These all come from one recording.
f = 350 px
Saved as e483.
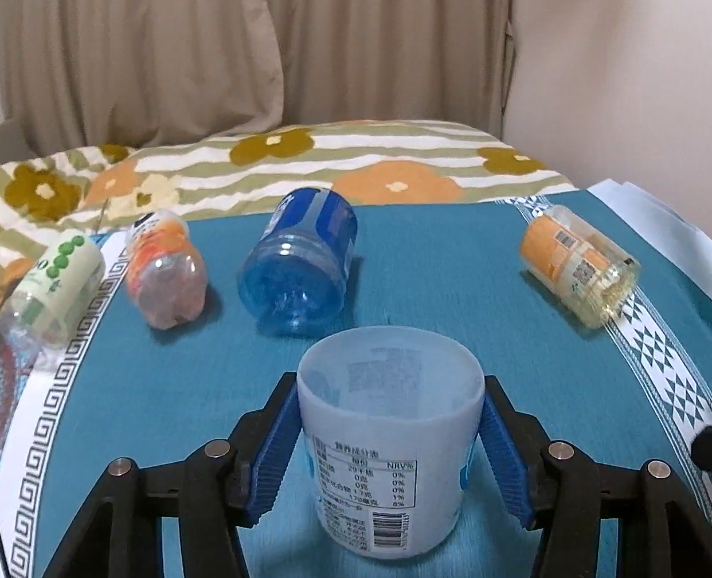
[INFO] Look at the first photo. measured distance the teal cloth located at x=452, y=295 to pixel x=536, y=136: 1142 mm
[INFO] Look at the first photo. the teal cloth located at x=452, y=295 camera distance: 241 mm
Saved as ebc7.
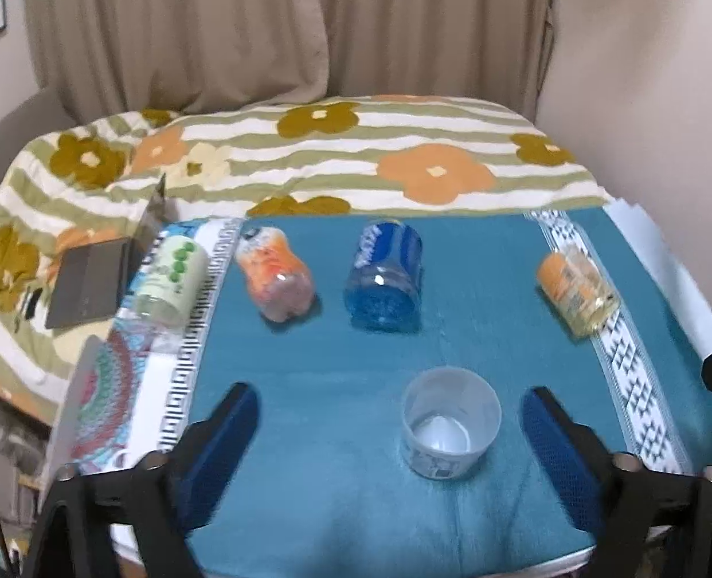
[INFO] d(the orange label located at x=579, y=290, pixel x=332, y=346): 234 mm
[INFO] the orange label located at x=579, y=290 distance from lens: 278 mm
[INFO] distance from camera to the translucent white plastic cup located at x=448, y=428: 252 mm
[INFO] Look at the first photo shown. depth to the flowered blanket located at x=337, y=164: 864 mm
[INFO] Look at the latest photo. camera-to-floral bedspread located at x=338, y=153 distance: 890 mm
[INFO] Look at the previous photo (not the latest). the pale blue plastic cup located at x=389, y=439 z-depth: 87 mm
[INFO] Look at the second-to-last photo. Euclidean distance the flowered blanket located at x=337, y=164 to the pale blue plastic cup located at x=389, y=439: 858 mm
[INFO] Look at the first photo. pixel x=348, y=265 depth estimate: 225 mm
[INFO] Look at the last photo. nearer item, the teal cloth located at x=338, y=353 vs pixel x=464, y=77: The teal cloth located at x=338, y=353
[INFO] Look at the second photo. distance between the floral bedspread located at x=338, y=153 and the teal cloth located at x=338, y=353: 716 mm
